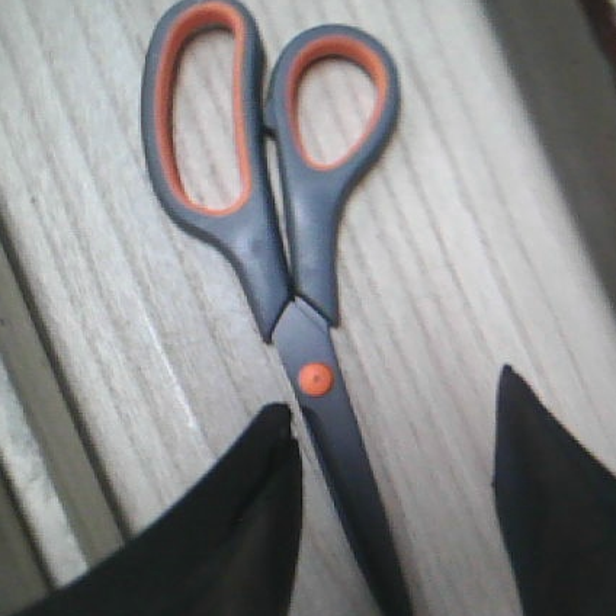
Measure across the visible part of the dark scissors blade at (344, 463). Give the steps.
True size ~ 1.3 cm
Endpoints: (325, 470), (367, 455)
Apparent size = sqrt((367 - 325)**2 + (470 - 455)**2) = 45 px
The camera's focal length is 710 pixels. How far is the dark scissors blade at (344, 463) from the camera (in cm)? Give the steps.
Distance from the camera = focal length * true size / apparent size = 710 * 1.3 / 45 = 20.5 cm
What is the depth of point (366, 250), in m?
0.225
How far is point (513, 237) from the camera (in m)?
0.236
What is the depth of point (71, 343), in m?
0.196
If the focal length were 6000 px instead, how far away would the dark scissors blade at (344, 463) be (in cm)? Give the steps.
Distance from the camera = focal length * true size / apparent size = 6000 * 1.3 / 45 = 173.3 cm
